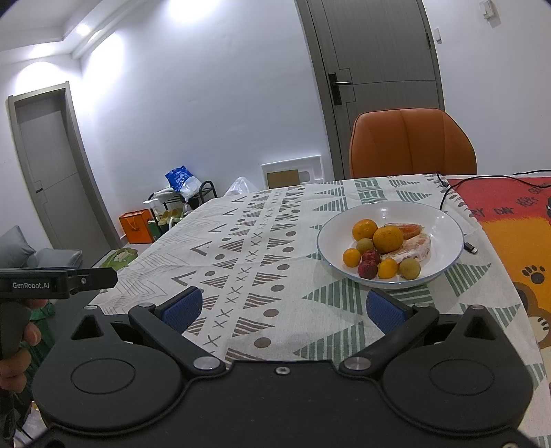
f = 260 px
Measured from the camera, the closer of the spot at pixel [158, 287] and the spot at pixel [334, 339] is the spot at pixel [334, 339].
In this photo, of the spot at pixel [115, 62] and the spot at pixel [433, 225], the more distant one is the spot at pixel [115, 62].
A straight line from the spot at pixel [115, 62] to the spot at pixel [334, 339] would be 2817 mm long.
